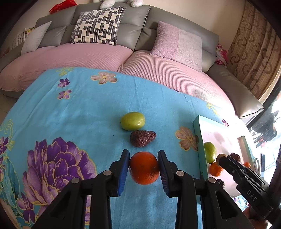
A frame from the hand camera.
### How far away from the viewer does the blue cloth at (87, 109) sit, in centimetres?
22.3 cm

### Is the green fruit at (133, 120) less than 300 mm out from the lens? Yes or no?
yes

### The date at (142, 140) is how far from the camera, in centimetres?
19.0 cm

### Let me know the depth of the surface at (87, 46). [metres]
0.486 m

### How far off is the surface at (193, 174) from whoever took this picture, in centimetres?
19.1 cm

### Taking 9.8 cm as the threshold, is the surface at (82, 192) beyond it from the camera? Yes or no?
no

